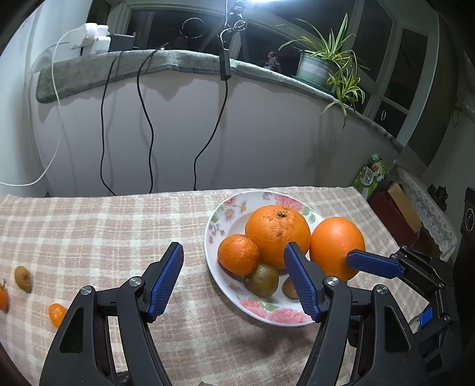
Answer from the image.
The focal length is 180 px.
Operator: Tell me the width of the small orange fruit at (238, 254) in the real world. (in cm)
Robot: 3.7 cm
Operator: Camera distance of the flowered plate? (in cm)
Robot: 14.0 cm
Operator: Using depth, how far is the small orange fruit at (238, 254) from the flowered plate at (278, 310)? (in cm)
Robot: 6.7 cm
